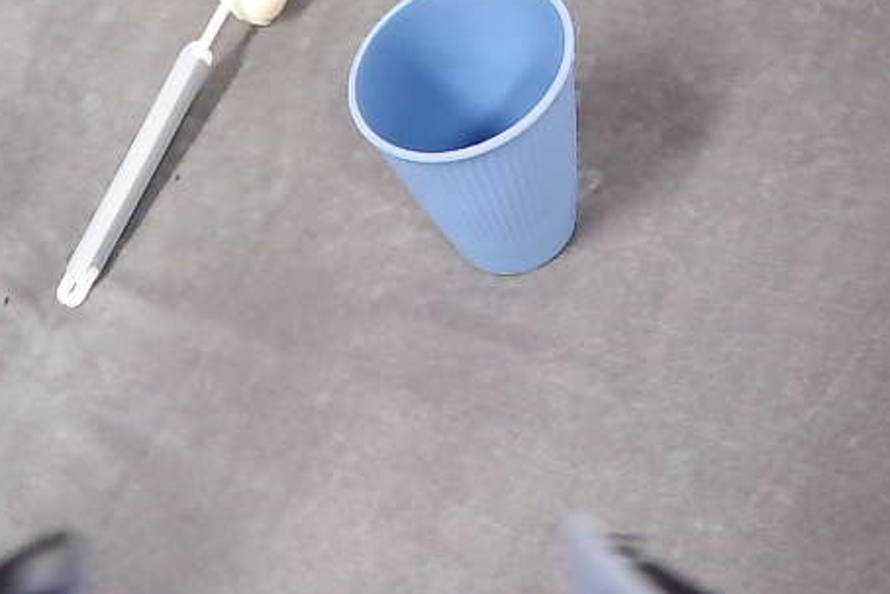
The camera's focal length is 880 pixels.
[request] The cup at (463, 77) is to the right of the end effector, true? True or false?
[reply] True
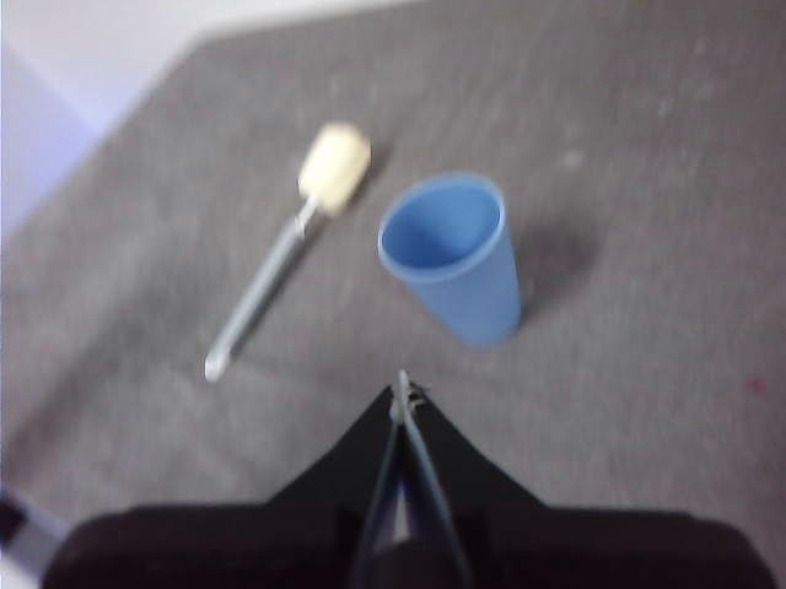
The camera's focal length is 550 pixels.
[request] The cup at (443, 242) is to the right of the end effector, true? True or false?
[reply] True
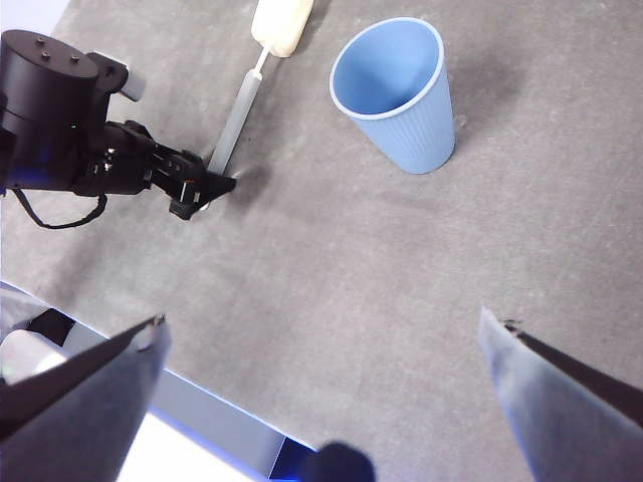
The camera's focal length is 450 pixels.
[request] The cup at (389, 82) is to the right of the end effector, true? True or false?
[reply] True
